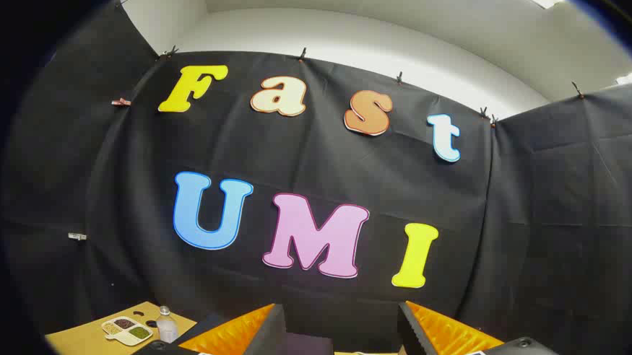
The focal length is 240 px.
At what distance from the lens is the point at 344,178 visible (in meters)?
0.89

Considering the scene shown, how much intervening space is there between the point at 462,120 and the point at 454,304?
1.04 m

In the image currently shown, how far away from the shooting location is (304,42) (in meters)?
1.17

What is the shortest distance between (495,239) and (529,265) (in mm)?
230

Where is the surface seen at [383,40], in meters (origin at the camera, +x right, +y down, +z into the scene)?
(0.392, -1.053, 1.249)

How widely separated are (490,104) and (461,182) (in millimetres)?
770

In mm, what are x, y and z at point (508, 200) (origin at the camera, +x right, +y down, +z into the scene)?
(846, 85, 793)

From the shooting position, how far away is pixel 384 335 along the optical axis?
70.9 cm

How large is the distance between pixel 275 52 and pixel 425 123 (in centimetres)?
89.1

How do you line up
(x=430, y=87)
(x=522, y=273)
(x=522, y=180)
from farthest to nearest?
1. (x=430, y=87)
2. (x=522, y=180)
3. (x=522, y=273)

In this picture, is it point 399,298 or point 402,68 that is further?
point 402,68

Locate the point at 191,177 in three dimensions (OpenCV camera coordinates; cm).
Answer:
(-49.0, -1.8, 83.9)

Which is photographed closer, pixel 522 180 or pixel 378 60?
pixel 522 180

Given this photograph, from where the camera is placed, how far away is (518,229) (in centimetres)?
67.8

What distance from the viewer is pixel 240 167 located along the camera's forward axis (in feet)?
2.84

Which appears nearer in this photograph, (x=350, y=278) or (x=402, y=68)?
(x=350, y=278)

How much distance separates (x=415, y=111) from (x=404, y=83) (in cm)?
20.7

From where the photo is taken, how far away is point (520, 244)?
0.64m

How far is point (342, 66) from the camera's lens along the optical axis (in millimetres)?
1068

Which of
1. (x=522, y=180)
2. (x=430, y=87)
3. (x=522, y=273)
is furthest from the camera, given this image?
(x=430, y=87)

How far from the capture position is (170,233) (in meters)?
0.78

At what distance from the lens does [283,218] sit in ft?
2.70

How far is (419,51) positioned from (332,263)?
153.3 centimetres
